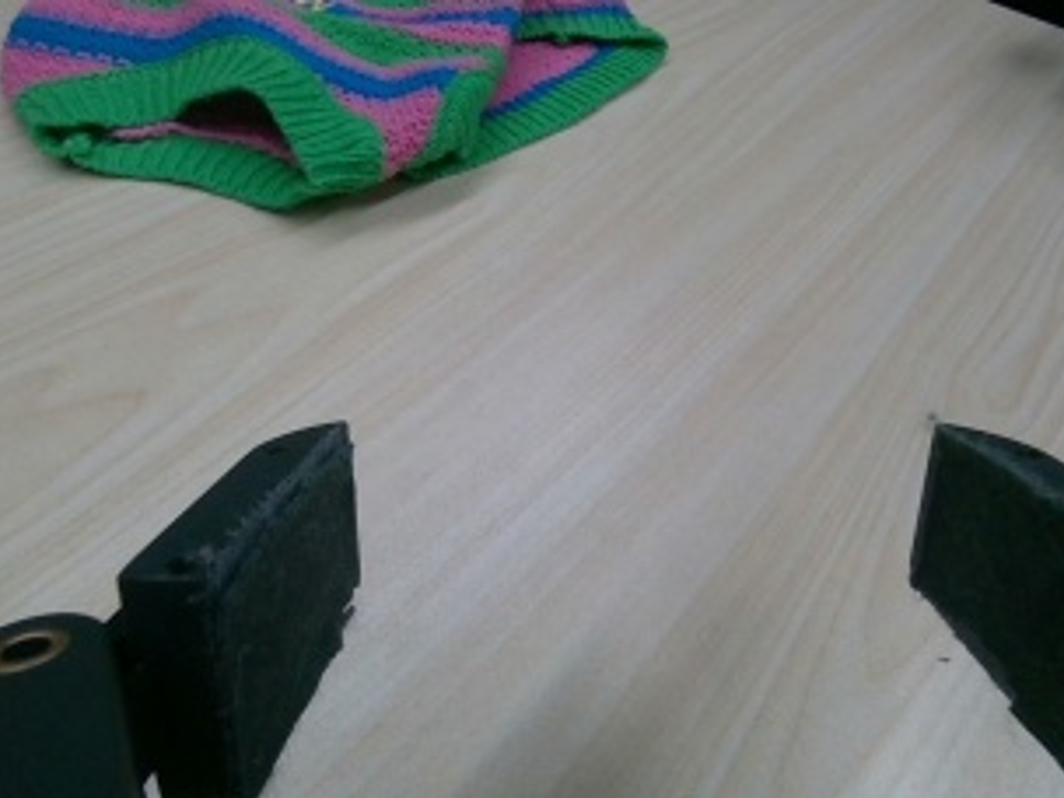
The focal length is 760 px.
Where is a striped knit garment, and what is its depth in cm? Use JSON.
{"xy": [264, 99], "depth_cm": 21.9}
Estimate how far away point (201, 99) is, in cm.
23.2
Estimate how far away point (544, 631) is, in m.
0.155
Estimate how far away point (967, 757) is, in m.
0.147
